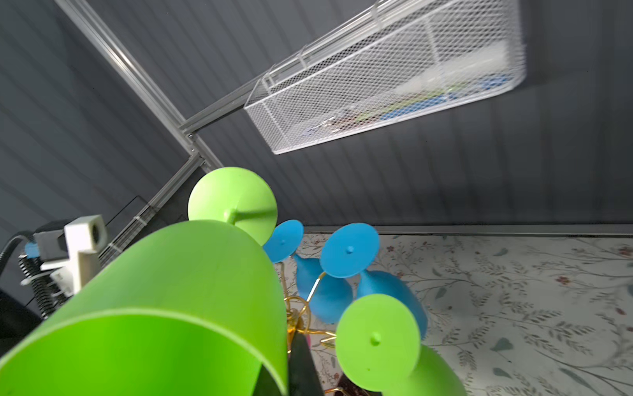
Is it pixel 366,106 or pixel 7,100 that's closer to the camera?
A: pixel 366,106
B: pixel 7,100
A
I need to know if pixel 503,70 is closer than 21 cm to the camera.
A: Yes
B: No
B
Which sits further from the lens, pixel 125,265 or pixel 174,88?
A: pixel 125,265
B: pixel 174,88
B
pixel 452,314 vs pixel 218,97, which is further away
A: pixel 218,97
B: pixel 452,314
A
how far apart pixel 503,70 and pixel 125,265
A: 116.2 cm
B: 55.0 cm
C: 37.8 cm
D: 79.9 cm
C
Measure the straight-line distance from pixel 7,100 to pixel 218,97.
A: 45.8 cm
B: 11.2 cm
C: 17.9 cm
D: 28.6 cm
A
